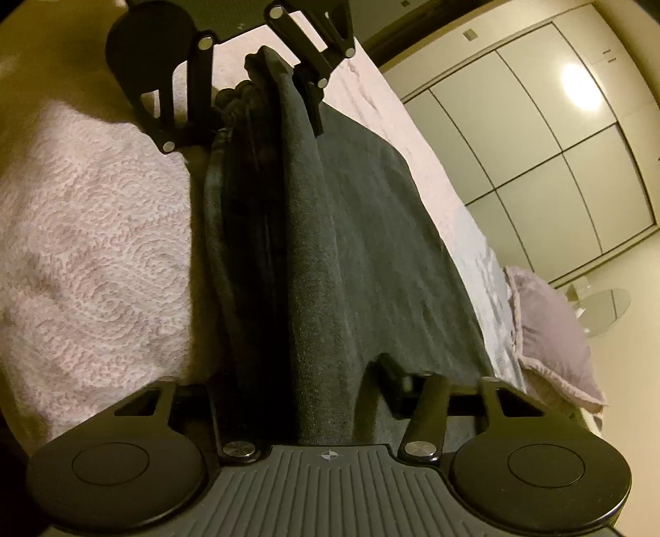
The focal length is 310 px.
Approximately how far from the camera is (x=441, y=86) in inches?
60.15

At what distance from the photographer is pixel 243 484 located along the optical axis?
45mm

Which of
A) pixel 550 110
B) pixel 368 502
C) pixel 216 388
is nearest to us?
pixel 368 502

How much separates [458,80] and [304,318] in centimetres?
204.5

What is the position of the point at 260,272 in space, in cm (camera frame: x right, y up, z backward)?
(-2.7, 0.6, -11.1)

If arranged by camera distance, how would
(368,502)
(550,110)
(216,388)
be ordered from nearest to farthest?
(368,502) < (216,388) < (550,110)

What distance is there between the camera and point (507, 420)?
61 millimetres

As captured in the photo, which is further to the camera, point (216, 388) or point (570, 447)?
point (216, 388)

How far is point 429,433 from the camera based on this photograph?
0.063 meters

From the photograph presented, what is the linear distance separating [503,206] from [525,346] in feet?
4.201

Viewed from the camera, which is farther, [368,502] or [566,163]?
[566,163]

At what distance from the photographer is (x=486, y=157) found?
1.634 metres

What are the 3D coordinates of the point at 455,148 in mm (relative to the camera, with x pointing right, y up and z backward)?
(769, 880, -1684)

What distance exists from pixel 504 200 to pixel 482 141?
1.315ft

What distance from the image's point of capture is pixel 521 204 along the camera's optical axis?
1.669 meters

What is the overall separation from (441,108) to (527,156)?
2.082ft

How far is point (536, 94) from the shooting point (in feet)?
4.313

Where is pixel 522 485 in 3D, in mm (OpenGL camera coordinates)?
(35, -36, -39)

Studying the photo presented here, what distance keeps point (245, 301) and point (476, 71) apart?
2079 millimetres

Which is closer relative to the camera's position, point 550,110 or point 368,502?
point 368,502

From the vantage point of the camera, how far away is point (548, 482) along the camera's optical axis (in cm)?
3.8

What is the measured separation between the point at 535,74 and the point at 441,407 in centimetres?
219.6

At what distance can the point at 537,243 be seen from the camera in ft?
5.677
